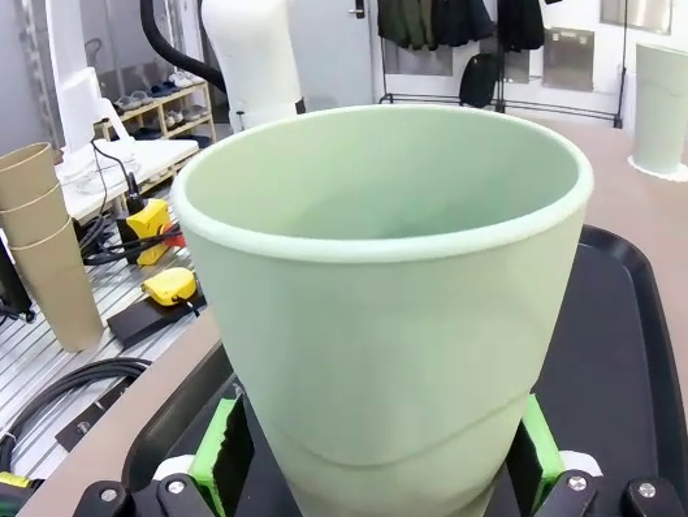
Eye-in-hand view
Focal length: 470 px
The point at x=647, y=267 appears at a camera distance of 29.7cm.
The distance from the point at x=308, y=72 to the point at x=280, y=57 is 383.4cm.
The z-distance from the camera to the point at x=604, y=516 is 8.0cm.
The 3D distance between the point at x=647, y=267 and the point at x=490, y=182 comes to 26.6cm.
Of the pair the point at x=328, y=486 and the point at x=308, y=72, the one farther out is the point at x=308, y=72.
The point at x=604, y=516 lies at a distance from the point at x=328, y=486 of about 6.4cm.
